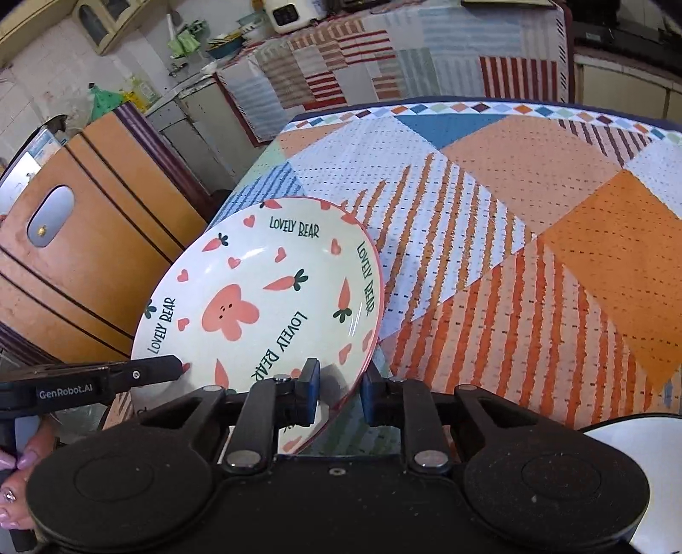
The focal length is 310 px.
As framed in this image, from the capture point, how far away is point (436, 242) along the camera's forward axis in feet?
0.66

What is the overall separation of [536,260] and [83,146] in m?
0.55

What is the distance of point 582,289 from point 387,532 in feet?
0.57

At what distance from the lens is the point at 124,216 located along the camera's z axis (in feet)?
1.28

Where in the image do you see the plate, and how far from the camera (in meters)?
[264, 307], 0.219 meters

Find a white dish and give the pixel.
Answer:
(640, 452)

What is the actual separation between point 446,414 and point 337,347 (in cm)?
9.0

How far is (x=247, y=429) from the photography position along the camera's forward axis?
6.8 centimetres

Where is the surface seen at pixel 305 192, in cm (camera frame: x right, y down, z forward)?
(-2.8, -9.7, 28.5)

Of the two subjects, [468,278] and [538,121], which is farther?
[538,121]

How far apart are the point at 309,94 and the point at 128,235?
0.99m

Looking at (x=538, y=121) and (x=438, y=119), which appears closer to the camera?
(x=538, y=121)

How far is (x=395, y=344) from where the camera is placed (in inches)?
6.92

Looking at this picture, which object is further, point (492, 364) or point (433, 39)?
point (433, 39)

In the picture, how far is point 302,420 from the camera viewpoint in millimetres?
99

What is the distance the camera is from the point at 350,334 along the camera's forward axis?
171 millimetres

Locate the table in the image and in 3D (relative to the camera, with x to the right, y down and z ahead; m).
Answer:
(554, 256), at (0.133, -0.025, 0.160)

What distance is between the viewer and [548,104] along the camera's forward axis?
0.23m

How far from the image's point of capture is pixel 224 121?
1332mm

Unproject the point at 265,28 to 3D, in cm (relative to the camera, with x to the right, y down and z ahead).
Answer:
(-32.6, -123.3, 104.9)
